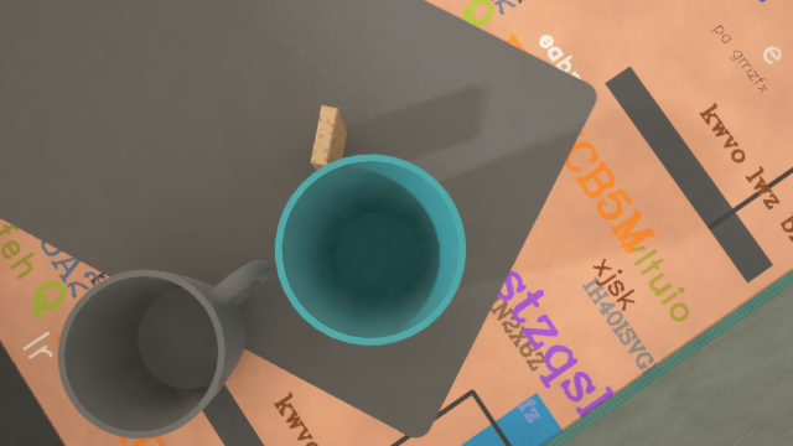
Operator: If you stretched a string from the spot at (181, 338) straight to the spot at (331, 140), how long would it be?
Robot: approximately 154 millimeters
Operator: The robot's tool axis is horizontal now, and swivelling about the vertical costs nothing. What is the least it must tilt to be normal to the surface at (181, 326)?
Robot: approximately 90°
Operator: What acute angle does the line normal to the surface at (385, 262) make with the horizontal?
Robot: approximately 90°
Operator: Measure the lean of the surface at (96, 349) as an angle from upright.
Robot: approximately 6°
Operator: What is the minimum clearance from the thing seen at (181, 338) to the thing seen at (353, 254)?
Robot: approximately 25 millimeters
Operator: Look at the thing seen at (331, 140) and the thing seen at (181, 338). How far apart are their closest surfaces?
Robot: approximately 58 millimeters
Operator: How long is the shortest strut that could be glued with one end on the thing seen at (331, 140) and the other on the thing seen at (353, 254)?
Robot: approximately 16 millimeters
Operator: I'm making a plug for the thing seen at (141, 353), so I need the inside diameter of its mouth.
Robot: approximately 75 millimeters
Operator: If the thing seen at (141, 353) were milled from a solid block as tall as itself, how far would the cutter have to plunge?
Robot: approximately 67 millimeters
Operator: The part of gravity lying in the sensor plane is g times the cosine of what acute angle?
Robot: approximately 86°
